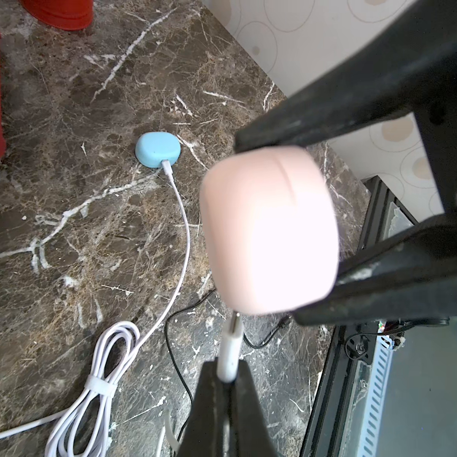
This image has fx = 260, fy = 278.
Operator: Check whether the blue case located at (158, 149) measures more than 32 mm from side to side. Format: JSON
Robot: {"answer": true}
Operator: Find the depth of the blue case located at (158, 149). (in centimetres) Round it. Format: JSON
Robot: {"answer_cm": 33}
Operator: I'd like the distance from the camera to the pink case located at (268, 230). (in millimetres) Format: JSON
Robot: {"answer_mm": 54}
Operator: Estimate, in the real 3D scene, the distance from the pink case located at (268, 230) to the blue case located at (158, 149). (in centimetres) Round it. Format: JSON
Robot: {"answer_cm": 31}
